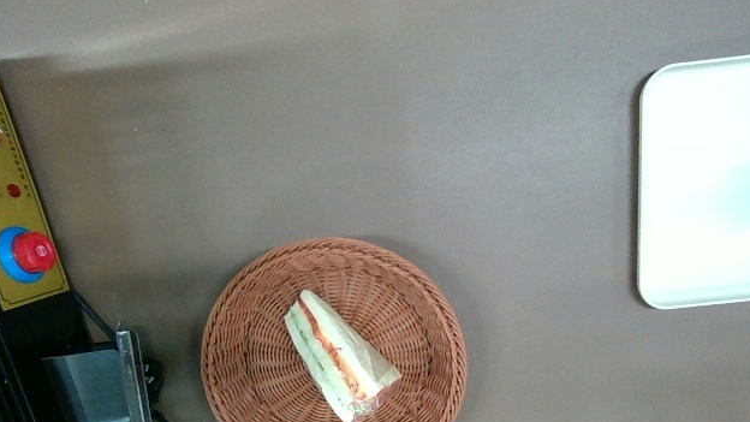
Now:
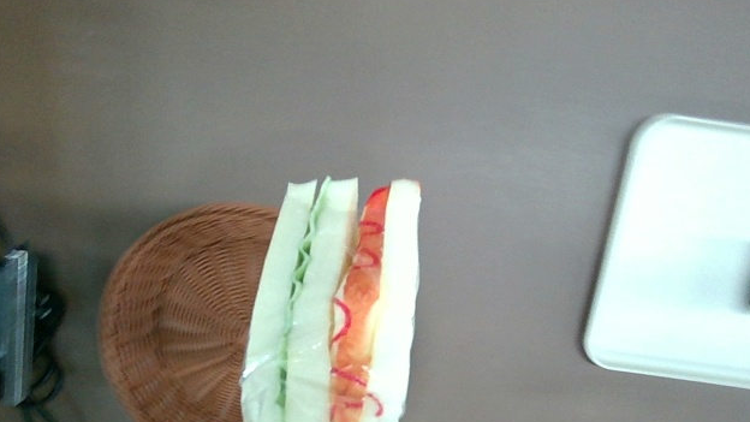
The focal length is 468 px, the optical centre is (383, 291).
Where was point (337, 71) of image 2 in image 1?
[357, 103]
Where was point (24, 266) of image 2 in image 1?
[129, 341]
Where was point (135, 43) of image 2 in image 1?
[176, 125]
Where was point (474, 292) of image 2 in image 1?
[525, 269]
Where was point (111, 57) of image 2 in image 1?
[158, 142]
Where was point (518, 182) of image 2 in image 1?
[542, 159]
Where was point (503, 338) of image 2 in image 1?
[561, 304]
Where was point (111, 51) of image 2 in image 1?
[157, 136]
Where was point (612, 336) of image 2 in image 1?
[663, 278]
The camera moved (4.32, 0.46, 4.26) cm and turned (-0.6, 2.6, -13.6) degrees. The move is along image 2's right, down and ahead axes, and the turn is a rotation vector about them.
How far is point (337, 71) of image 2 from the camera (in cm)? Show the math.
Match in image 1: (357, 103)
Lens distortion: small
Without the rotation = (357, 103) rotated by (0.6, -2.6, 13.6) degrees = (382, 94)
Shift in x = 382 - 337 = 45 px
Pixels from centre = 382 - 383 = -1 px
Depth = (focal length * move right - pixels from centre * move ahead) / shift = (468 * 4.32 - (-1) * 4.26) / 45 = (2021.76 - (-4.26)) / 45 = 2026.02 / 45 = 45.0 cm
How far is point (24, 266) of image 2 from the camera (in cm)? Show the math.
Match in image 1: (129, 341)
Lens distortion: small
Without the rotation = (129, 341) rotated by (0.6, -2.6, 13.6) degrees = (97, 272)
Shift in x = 97 - 24 = 73 px
Pixels from centre = 97 - 383 = -286 px
Depth = (focal length * move right - pixels from centre * move ahead) / shift = (468 * 4.32 - (-286) * 4.26) / 73 = (2021.76 - (-1218.36)) / 73 = 3240.12 / 73 = 44.4 cm
